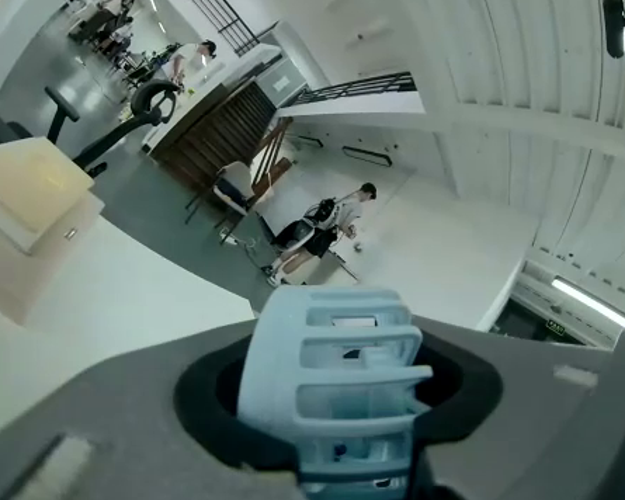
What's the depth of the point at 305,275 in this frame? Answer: The depth is 303 centimetres.
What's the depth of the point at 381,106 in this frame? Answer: The depth is 214 centimetres.
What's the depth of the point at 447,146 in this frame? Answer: The depth is 175 centimetres.
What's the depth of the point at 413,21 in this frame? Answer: The depth is 84 centimetres.
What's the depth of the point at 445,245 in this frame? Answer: The depth is 228 centimetres.
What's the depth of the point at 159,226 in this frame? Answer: The depth is 155 centimetres.
